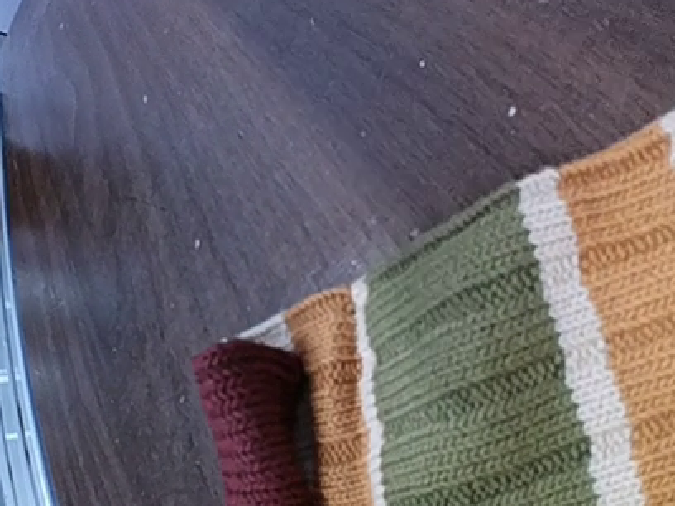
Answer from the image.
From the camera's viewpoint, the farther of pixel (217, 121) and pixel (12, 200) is pixel (12, 200).
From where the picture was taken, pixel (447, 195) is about 3.6 inches away.
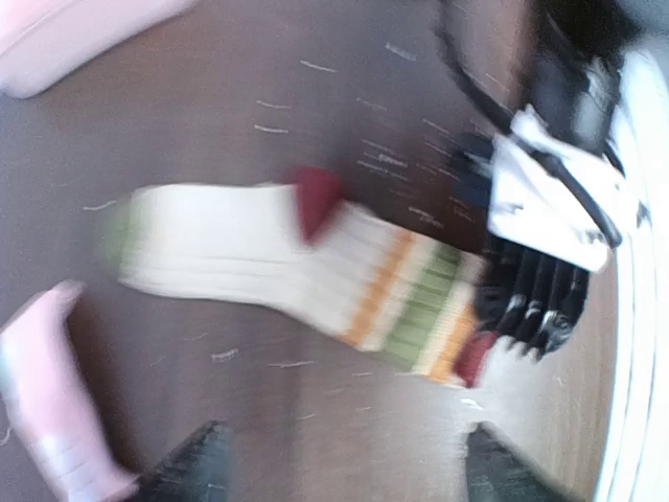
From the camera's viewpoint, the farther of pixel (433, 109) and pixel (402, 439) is pixel (433, 109).
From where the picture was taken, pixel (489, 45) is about 9.9 inches away.
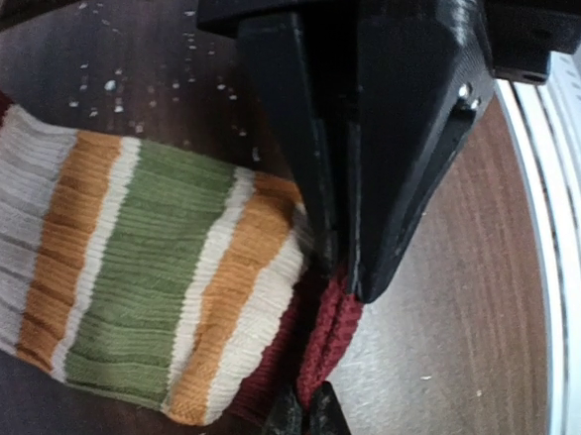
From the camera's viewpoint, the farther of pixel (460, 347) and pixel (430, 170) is pixel (460, 347).
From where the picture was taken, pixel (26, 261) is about 3.3 inches away.
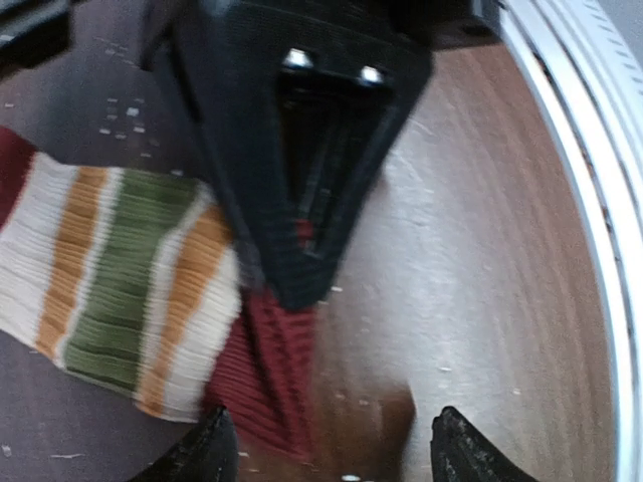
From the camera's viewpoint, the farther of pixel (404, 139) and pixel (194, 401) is pixel (404, 139).
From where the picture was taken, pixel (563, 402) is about 4.3 inches away.
